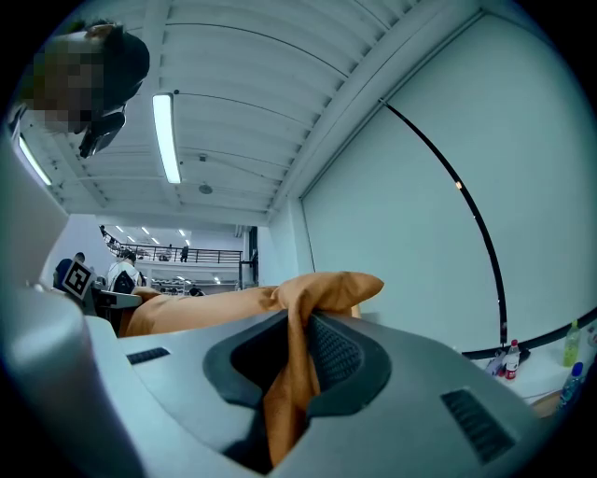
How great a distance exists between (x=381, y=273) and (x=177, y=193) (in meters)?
3.23

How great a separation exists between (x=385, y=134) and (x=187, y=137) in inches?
87.75

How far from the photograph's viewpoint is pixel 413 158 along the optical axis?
78.0 centimetres

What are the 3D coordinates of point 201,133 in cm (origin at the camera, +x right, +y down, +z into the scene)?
(-122.3, -131.0, 122.6)

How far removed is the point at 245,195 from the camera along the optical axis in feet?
8.16

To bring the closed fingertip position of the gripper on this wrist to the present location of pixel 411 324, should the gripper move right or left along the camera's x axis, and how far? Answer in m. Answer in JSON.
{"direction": "right", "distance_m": 0.794}

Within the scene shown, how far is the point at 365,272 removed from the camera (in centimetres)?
117.3

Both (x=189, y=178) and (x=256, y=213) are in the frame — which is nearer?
(x=189, y=178)

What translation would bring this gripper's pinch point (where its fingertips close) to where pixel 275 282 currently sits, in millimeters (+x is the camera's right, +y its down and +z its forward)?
(-477, 743, 2435)

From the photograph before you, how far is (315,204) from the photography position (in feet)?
6.38

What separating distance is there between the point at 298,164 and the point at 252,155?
26.78 inches

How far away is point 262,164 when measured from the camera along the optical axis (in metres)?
1.92

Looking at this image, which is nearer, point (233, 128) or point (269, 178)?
point (233, 128)

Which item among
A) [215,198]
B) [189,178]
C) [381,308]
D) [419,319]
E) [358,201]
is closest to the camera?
[419,319]

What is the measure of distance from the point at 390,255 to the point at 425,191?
20.91 inches

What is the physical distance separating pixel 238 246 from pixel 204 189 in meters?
4.87

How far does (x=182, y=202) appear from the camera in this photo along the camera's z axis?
2.22 m

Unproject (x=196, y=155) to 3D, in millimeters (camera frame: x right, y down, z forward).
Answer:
(-1457, -1179, 1484)

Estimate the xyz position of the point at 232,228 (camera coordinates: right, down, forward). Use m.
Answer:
(-3.119, -0.547, 5.942)

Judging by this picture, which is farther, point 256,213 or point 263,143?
point 256,213

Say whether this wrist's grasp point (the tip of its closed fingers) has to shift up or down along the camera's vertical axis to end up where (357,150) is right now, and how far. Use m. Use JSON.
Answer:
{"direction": "up", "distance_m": 1.000}

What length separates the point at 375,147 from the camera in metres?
1.07

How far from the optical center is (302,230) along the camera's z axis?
2084 mm

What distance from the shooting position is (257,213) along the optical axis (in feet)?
10.01

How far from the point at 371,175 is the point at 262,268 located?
124.31 inches

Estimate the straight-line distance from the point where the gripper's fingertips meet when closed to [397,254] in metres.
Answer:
1.09

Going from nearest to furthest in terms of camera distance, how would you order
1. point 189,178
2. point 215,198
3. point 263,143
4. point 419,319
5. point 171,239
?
point 419,319 < point 263,143 < point 189,178 < point 215,198 < point 171,239
